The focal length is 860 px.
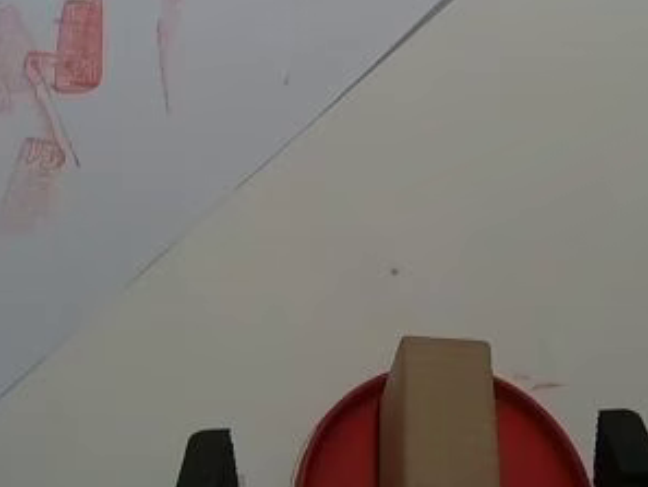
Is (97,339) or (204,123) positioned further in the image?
(204,123)

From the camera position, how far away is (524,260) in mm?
234

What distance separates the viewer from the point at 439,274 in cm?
22.9

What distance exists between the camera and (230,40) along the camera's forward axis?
274mm

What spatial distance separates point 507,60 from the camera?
28.0 cm

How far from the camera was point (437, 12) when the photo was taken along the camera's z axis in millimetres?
290

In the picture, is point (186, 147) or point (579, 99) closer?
point (186, 147)

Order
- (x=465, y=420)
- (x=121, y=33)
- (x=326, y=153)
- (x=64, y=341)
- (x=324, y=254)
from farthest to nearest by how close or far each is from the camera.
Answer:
(x=121, y=33) > (x=326, y=153) > (x=324, y=254) > (x=64, y=341) > (x=465, y=420)

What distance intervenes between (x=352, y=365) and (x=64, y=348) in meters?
0.068

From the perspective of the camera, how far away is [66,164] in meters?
0.241

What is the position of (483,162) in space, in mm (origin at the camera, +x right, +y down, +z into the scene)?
(48, -24, 253)

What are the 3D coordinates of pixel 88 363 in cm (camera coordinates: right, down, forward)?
(-5.5, 2.8, 20.7)

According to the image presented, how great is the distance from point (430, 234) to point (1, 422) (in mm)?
116

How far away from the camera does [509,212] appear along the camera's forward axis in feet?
0.798

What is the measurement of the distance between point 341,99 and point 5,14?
0.351ft

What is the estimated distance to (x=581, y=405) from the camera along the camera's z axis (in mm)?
207

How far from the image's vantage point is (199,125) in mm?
253

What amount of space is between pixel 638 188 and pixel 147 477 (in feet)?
0.529

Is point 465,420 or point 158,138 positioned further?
point 158,138

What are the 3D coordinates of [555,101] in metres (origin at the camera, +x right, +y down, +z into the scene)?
(0.075, -0.046, 0.270)

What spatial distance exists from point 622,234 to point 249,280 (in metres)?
0.107

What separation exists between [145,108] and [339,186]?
0.062m

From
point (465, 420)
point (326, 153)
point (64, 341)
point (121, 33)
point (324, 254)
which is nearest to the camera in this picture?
point (465, 420)
